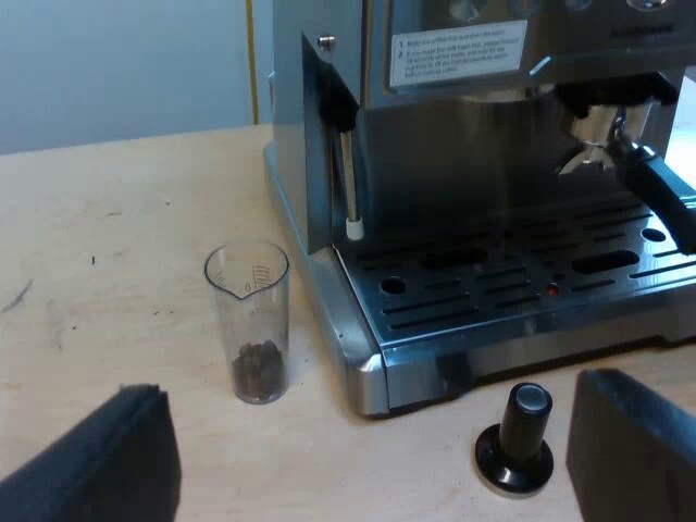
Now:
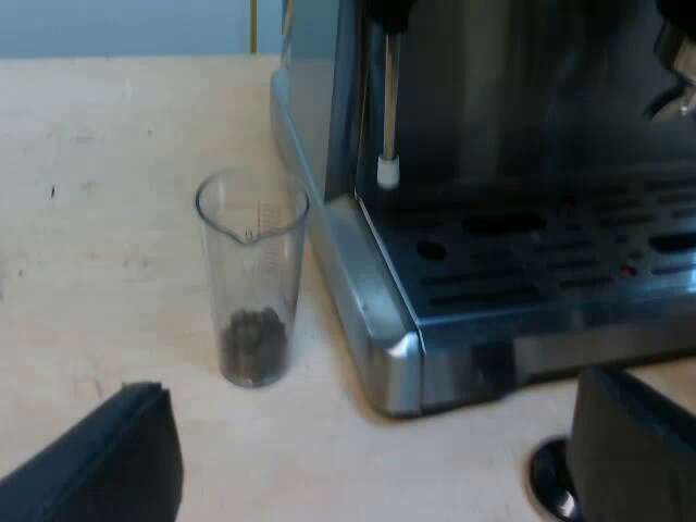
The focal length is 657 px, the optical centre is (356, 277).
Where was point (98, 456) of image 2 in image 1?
on the gripper
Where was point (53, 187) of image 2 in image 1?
[93, 256]
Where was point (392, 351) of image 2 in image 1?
[362, 369]
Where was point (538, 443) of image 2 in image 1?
[485, 429]
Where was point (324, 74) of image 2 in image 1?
[299, 155]
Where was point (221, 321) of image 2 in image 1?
[231, 354]
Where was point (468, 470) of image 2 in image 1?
[430, 456]
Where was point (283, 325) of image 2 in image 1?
[280, 353]
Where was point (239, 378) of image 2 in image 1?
[249, 397]
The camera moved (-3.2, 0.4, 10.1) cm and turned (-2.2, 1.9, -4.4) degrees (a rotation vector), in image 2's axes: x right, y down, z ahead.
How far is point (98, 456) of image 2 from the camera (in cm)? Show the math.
In image 1: it moves with the camera, so can't triangulate
Estimated depth ≈ 8.9 cm
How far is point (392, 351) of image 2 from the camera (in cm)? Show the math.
In image 1: (362, 369)
Lens distortion: small
With the camera's turn undone = (362, 369) rotated by (2.2, -1.9, 4.4) degrees = (334, 343)
Disparity in x = 334 - 392 = -58 px
Pixels from centre = 334 - 356 = -22 px
Depth = (focal length × move right - pixels from centre × move ahead) / disparity = (657 × (-3.2) - (-22) × 10.1) / (-58) = (-2102.4 - (-222.2)) / (-58) = -1880.2 / (-58) = 32.4 cm
